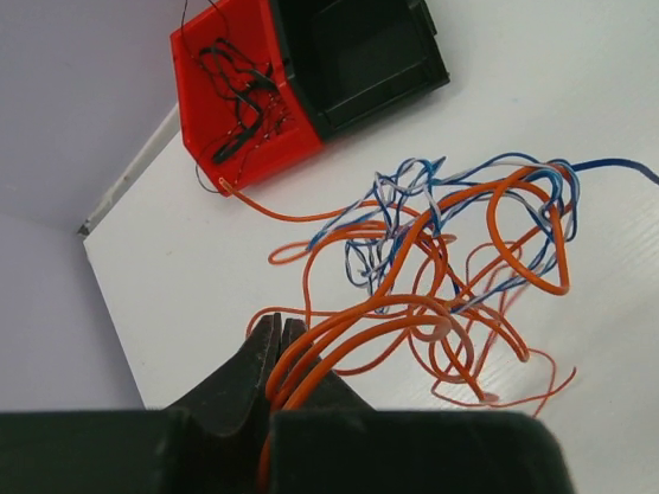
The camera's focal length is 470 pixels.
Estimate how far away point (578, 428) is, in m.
0.305
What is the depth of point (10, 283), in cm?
52.1
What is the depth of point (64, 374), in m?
0.492
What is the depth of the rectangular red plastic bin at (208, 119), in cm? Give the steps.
Actual size ≈ 18.4 cm
Edges: (204, 12), (266, 178)
Size in the image = √((266 - 204)² + (178 - 12)²) = 177 px
Depth = focal length · actual size / size in the image = 470 · 18.4 / 177 = 48.9 cm
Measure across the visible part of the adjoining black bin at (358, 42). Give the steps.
Actual size ≈ 12.1 cm
Edges: (286, 65), (432, 23)
Size in the image = √((432 - 286)² + (65 - 23)²) = 152 px
